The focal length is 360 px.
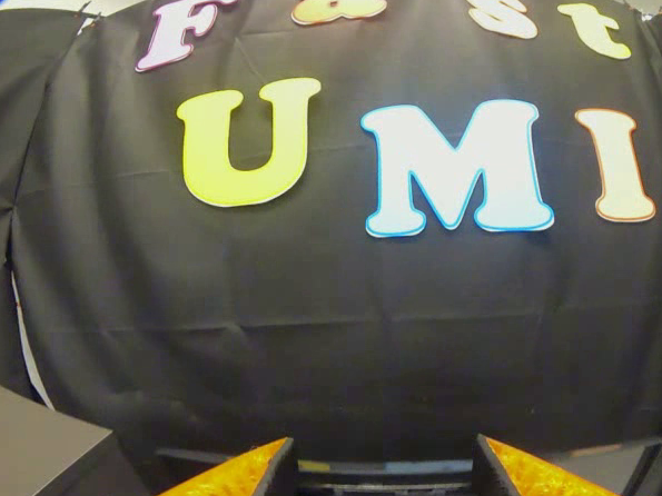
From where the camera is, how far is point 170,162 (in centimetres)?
73.6

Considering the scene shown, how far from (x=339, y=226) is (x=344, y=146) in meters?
0.183

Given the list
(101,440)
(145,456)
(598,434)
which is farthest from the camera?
(145,456)

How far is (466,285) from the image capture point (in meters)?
0.627

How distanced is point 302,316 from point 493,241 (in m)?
0.396

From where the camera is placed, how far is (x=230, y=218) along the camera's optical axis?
72.3cm

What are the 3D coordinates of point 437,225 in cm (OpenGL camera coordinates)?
(19.1, 5.1, -64.2)

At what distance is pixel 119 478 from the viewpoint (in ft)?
0.671

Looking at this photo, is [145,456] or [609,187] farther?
[145,456]

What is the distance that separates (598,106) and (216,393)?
1120 millimetres

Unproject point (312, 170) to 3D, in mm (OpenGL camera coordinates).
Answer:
(-40, 174, -701)

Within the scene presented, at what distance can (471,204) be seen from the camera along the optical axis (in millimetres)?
630

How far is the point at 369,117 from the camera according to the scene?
679mm

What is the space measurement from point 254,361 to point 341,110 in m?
0.609

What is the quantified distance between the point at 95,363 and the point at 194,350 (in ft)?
0.910

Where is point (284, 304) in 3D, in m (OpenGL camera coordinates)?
(-0.093, -0.122, -0.699)

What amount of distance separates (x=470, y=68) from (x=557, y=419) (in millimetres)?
897

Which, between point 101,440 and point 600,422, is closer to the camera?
point 101,440

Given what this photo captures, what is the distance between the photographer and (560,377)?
1.922ft

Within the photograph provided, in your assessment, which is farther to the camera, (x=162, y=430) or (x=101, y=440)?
(x=162, y=430)

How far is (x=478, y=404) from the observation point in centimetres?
61.6

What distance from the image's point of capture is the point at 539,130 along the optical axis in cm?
61.9

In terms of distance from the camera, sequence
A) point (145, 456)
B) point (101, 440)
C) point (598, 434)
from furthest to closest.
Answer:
point (145, 456) > point (598, 434) > point (101, 440)
